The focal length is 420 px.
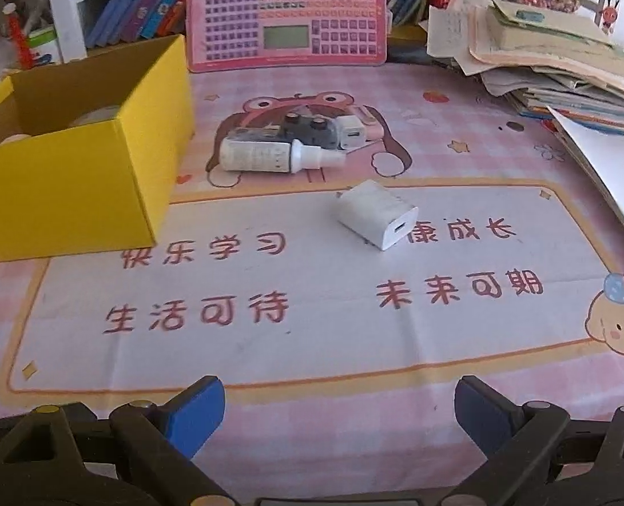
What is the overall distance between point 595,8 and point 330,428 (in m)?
0.819

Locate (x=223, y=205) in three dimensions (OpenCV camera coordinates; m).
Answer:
(-0.078, -0.042, 0.374)

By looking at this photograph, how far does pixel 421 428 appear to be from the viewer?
228 millimetres

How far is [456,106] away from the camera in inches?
20.83

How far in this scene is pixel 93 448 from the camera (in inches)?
2.80

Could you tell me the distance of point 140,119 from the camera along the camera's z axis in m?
0.299

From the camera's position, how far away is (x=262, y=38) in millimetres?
608

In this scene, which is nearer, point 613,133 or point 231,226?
point 231,226

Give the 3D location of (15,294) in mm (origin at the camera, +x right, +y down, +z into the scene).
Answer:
(-255, 30, 303)

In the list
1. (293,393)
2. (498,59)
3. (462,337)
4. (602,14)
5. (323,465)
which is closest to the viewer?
(323,465)

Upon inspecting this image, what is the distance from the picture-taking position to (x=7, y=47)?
22.97 inches

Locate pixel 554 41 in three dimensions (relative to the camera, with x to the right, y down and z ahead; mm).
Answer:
(315, -289, 455)

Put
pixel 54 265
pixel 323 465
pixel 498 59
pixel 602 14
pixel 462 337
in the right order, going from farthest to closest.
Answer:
pixel 602 14 → pixel 498 59 → pixel 54 265 → pixel 462 337 → pixel 323 465

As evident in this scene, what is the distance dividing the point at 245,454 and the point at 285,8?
2.029 feet

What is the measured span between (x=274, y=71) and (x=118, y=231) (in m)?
0.401

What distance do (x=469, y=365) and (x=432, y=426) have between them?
2.01 inches

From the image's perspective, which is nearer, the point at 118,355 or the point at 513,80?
the point at 118,355

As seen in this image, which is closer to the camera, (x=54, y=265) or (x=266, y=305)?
(x=266, y=305)

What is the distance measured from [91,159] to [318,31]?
1.527 ft

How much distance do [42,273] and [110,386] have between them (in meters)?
0.145

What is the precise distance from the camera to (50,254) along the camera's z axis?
0.331 meters

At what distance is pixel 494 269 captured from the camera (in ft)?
1.039

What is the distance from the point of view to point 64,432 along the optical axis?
0.221ft
